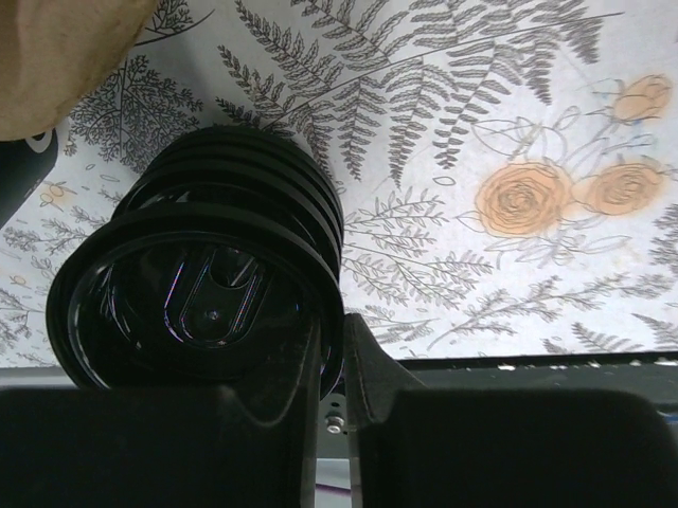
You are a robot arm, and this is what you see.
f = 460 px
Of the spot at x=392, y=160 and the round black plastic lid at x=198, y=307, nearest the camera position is the round black plastic lid at x=198, y=307.
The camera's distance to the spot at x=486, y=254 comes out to 22.4 cm.
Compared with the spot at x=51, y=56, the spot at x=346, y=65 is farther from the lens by 6.6 cm.
